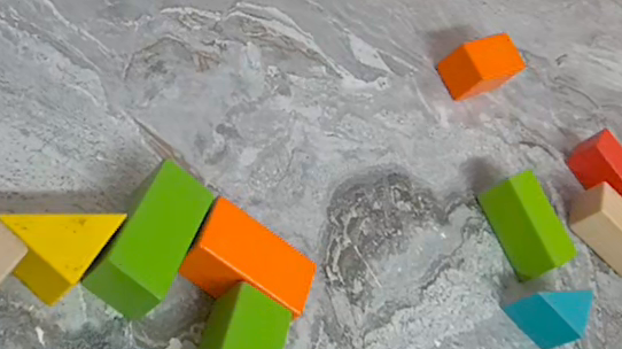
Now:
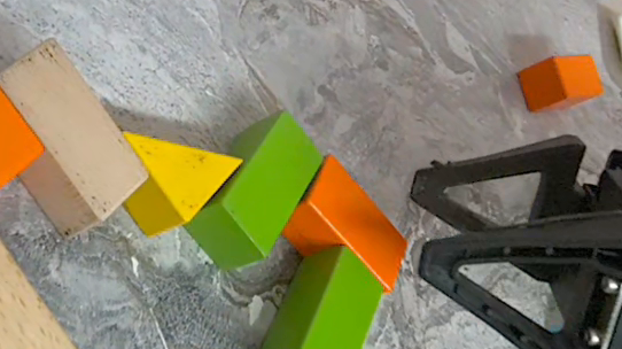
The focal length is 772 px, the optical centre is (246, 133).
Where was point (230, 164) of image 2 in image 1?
[113, 221]
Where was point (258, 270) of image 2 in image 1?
[170, 313]
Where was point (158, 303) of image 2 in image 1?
out of view
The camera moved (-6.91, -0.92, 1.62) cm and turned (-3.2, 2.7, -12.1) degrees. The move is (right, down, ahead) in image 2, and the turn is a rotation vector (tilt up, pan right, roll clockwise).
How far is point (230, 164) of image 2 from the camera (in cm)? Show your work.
In image 1: (113, 221)
Lens distortion: small
Corrected for the turn = (113, 221) rotated by (3.2, -2.7, 12.1) degrees = (65, 145)
Shift in x = 65 − 230 = -165 px
Pixels from centre = 65 − 246 = -181 px
Depth = (focal length × move right − pixels from centre × move ahead) ÷ shift = (772 × (-6.91) − (-181) × 1.62) ÷ (-165) = (-5334.52 − (-293.22)) ÷ (-165) = -5041.3 ÷ (-165) = 30.6 cm
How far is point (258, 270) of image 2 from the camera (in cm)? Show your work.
In image 1: (170, 313)
Lens distortion: small, but non-square pixels can throw off triangulation
Depth by eye ≈ 34.1 cm
